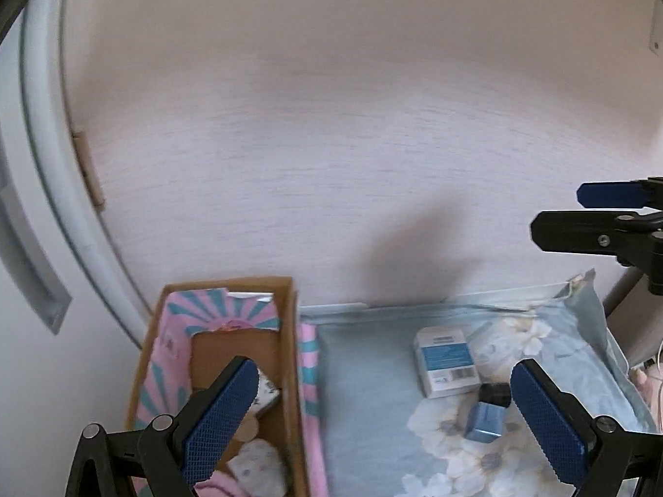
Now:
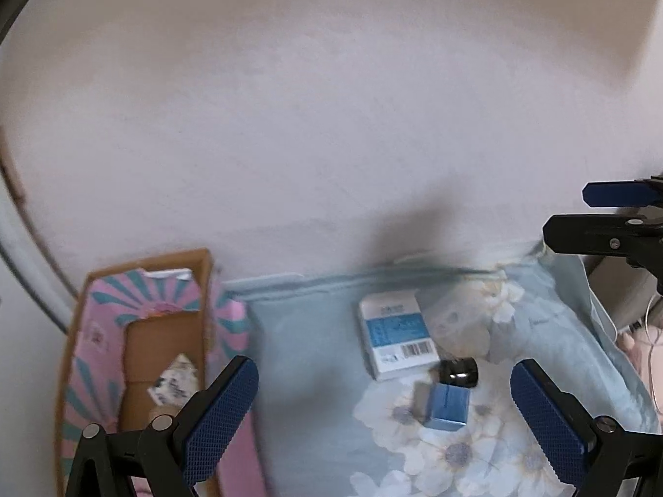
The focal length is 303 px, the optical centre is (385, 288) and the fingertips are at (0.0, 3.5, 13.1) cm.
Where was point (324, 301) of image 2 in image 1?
[385, 329]
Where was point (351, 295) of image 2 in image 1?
[409, 326]
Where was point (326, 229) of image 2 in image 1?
[389, 267]
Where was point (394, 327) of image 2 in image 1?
[444, 354]
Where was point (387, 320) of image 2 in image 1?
[439, 348]
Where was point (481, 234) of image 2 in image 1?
[517, 279]
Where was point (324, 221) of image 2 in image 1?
[388, 260]
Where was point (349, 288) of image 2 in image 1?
[407, 320]
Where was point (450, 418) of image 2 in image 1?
[485, 429]
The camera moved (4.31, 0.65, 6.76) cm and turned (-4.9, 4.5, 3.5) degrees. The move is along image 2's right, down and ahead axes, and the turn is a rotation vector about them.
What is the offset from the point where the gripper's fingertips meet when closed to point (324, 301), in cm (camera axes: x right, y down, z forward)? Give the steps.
Match in image 1: (385, 329)
Lens distortion: small
With the camera's turn undone = (385, 329) rotated by (4.9, -4.5, -3.5) degrees = (363, 304)
Disparity in x = 363 - 324 = 39 px
Pixels from centre = 363 - 385 = -22 px
Depth = (focal length · move right - pixels from centre · move ahead) / disparity = (303 · 4.31 - (-22) · 6.76) / 39 = (1305.93 - (-148.72)) / 39 = 1454.65 / 39 = 37.3 cm
Right of the camera ≈ -7.7 cm
Down from the camera ≈ 1.6 cm
Offset = (right, down, depth) - fingertips = (-7.7, 1.6, 37.3) - (0.0, 3.5, 13.1) = (-7.7, -1.9, 24.2) cm
Is that point where the fingertips would close? no
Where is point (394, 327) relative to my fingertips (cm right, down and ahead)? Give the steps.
Match in image 1: (444, 354)
Lens distortion: too large to triangulate
Depth ≈ 36.5 cm
Right of the camera = (x - centre x) · depth / focal length = (394 - 385) · 36.5 / 303 = 1.1 cm
Down from the camera = (y - centre y) · depth / focal length = (327 - 288) · 36.5 / 303 = 4.7 cm
Offset = (right, down, depth) - fingertips = (1.1, 4.7, 36.5) - (0.0, 3.5, 13.1) = (1.1, 1.2, 23.4) cm
Is that point where the fingertips would close? no
